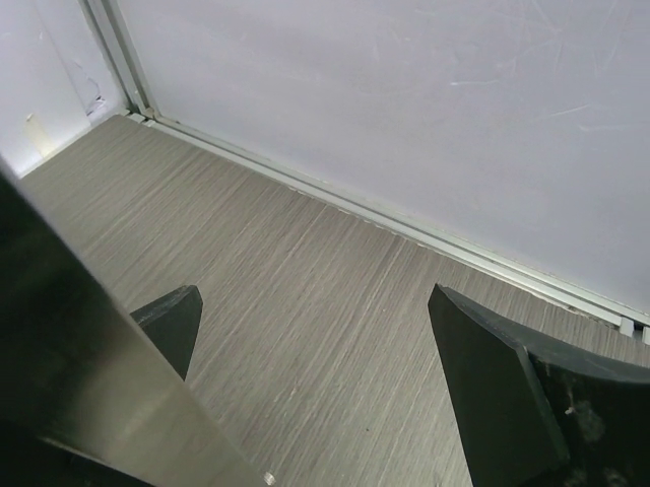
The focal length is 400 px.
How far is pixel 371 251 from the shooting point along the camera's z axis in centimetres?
38.4

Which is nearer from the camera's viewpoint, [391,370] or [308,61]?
[391,370]

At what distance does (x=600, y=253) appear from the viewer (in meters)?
0.365

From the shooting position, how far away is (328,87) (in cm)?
39.6

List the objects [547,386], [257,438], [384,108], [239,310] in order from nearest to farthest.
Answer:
[547,386] → [257,438] → [239,310] → [384,108]

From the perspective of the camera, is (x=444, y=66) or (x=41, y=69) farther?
(x=41, y=69)

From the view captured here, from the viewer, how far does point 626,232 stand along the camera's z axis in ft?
1.108

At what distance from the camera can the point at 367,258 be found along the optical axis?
379mm

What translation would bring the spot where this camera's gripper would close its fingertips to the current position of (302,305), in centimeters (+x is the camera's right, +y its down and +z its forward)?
(-1.3, 3.3, 20.1)

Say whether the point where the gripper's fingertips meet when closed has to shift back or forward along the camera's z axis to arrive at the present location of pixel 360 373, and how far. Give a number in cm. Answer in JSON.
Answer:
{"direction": "forward", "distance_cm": 16.5}

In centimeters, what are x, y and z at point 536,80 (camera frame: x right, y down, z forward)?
(16.1, -12.4, 29.2)

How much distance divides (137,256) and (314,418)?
0.744 ft

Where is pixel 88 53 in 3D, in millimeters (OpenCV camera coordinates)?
(-285, -241, 488)

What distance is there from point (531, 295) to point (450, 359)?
26.8cm

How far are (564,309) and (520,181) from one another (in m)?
0.120

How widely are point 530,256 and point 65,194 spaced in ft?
1.643

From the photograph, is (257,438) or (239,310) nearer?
(257,438)

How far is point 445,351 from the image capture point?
133 mm

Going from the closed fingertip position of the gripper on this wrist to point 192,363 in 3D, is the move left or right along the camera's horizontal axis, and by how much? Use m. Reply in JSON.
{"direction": "left", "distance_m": 0.100}

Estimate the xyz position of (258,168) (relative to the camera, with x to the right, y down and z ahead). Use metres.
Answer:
(-0.070, -0.090, 0.455)

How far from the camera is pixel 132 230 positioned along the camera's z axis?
402 millimetres

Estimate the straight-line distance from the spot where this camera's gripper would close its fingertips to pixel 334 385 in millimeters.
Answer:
183

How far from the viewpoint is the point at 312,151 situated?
47.4 centimetres

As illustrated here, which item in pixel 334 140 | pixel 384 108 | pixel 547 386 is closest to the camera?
pixel 547 386

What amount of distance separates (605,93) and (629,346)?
0.664ft

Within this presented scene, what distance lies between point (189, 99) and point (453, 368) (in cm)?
50.9

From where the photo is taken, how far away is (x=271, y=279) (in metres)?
0.366
